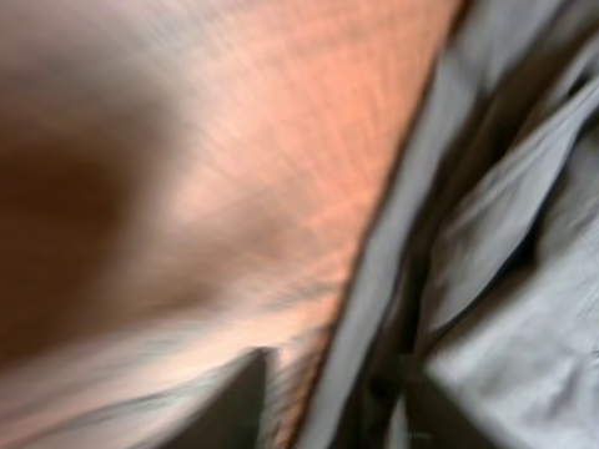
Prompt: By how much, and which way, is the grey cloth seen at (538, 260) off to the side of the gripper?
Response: Right 75 millimetres

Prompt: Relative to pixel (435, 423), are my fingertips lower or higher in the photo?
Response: Higher

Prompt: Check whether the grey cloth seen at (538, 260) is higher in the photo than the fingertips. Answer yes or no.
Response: Yes

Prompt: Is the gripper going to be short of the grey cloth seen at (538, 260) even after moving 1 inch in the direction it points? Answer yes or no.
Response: Yes

